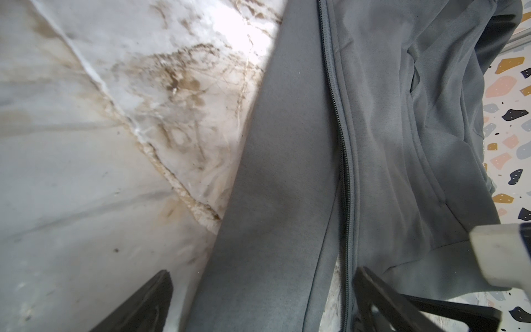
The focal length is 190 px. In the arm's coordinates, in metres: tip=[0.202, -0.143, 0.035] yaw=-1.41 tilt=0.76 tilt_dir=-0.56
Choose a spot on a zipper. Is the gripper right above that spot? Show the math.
Zipper: at (345, 161)
Spot straight below the gripper: (238, 266)
Gap right in the picture ≈ 0.094 m
Gap up in the picture ≈ 0.067 m
Picture right, in the arm's axes = (cos(yaw), sin(yaw)) = (cos(-1.41), sin(-1.41)) = (0.160, -0.987)
Picture up, in the arm's axes = (-sin(yaw), cos(yaw)) = (0.987, 0.160)
Move = gap right × picture right + gap up × picture up = 0.094 × (0.160, -0.987) + 0.067 × (0.987, 0.160) = (0.081, -0.082) m
New position = tip + move = (0.202, -0.143) + (0.081, -0.082) = (0.283, -0.225) m
Length of the move = √(0.081² + (-0.082)²) = 0.115 m
Lined up (within 0.02 m)? 0.115 ≥ 0.02, so no
